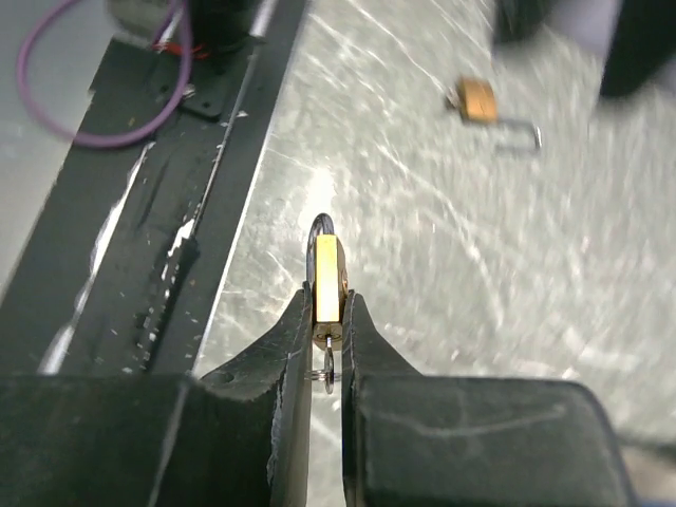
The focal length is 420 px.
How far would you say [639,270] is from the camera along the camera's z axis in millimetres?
582

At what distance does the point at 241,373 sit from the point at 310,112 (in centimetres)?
41.7

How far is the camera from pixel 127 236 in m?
0.362

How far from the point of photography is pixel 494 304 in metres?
0.484

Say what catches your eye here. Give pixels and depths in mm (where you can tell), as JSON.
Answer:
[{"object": "black base rail", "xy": [160, 243], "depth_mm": 372}, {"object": "dark shackle", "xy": [322, 224]}, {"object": "grey marbled table", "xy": [423, 243], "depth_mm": 468}, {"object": "thin wire ring", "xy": [325, 372]}, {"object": "small brass padlock", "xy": [325, 269], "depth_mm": 137}]

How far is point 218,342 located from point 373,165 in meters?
0.250

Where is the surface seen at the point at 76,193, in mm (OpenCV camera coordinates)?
(-232, -49, 354)

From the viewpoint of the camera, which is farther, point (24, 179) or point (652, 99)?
point (652, 99)

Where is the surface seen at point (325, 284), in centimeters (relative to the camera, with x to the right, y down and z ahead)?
(-0.6, 1.1, 13.4)

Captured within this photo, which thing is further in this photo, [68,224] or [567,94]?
[567,94]

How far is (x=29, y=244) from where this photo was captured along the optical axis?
0.334 meters

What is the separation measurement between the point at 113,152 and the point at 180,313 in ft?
0.514

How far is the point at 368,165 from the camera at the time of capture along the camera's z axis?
46.6 centimetres

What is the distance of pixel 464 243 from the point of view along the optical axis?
0.487 metres

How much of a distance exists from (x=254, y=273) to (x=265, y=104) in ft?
0.601

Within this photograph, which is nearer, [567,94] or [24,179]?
[24,179]

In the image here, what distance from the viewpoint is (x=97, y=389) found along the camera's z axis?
0.033m

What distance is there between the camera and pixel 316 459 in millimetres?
96
